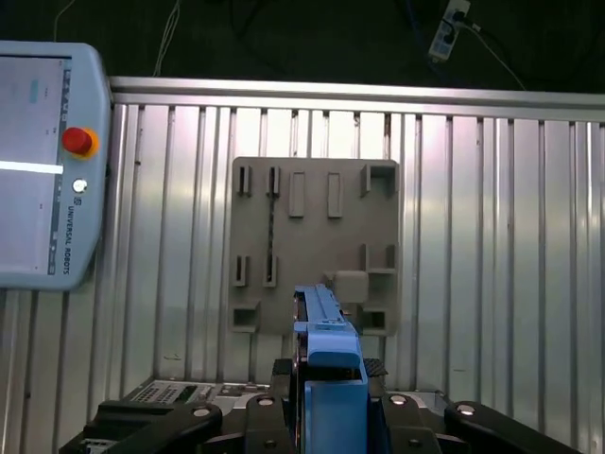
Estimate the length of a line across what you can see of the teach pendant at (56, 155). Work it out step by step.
Physical span: about 29.6 cm
Edges: (56, 43), (56, 290)
Span in pixels = 290 - 43 = 247 px
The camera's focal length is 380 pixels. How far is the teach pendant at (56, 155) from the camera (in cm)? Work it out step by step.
Depth = focal length * physical span / span in pixels = 380 * 29.6 / 247 = 45.5 cm
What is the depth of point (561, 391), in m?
0.455
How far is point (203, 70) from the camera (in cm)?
134.8
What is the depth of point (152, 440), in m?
0.093
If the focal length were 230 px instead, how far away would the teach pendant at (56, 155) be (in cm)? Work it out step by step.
Depth = focal length * physical span / span in pixels = 230 * 29.6 / 247 = 27.6 cm
